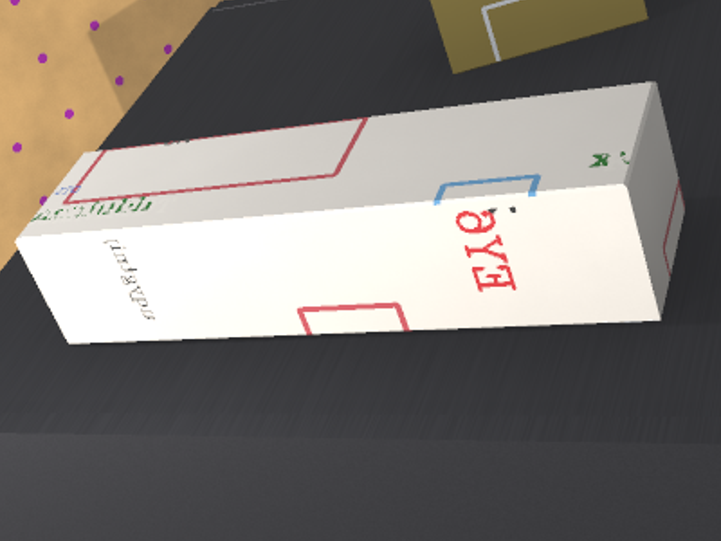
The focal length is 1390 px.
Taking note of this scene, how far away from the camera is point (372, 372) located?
359 mm

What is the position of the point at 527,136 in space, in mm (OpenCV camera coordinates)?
(41, -33, 351)

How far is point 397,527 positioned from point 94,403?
0.093m

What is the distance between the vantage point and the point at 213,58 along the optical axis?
0.555 m

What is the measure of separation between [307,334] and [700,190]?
111 millimetres

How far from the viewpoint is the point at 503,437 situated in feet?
1.065

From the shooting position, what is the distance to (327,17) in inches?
21.76

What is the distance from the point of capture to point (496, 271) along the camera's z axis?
0.347 m

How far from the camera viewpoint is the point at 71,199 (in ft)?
1.318

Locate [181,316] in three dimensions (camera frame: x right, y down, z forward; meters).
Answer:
(-0.051, 0.013, 0.391)

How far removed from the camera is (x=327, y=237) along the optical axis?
356mm

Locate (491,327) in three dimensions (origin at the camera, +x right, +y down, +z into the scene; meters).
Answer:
(0.033, 0.014, 0.360)

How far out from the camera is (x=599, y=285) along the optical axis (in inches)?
13.40

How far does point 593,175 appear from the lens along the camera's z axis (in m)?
0.327
